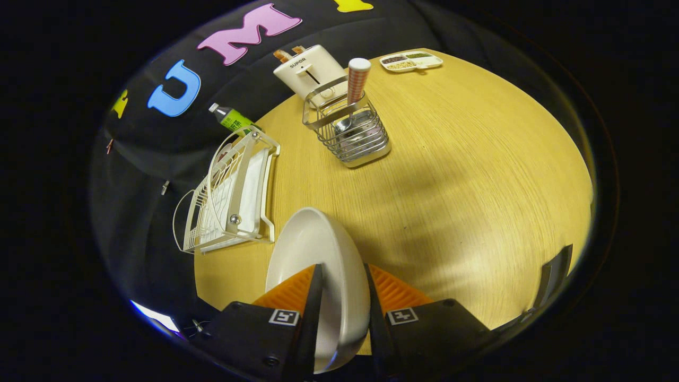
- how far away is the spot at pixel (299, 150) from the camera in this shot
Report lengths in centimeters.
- About 31.1 cm.
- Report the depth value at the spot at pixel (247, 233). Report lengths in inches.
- About 8.9 in.
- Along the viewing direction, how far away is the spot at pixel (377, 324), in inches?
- About 2.4 in.
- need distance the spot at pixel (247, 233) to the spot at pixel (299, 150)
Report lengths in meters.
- About 0.192 m.
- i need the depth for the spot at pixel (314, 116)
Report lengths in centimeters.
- About 34.3 cm.
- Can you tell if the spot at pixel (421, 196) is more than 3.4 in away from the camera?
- Yes.
